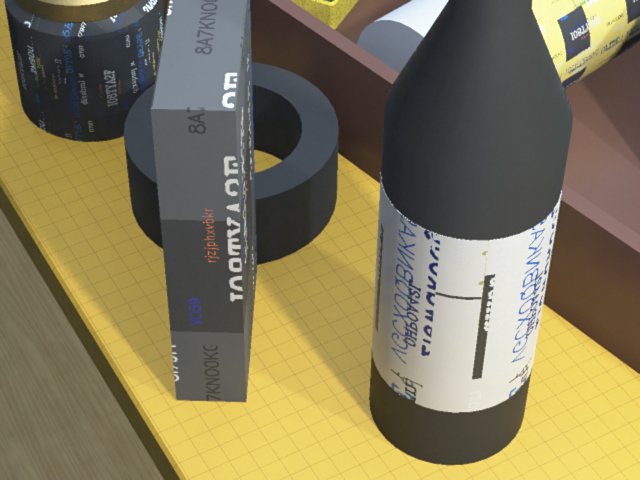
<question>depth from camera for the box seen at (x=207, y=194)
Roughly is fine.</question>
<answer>65 cm</answer>
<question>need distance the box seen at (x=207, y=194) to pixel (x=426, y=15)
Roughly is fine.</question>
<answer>23 cm</answer>
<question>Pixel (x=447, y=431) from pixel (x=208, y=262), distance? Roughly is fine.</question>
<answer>14 cm</answer>
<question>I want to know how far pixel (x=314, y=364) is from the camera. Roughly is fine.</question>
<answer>76 cm</answer>
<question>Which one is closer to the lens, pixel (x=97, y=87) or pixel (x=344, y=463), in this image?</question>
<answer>Pixel (x=344, y=463)</answer>
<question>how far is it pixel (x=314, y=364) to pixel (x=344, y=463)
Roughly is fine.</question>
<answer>6 cm</answer>
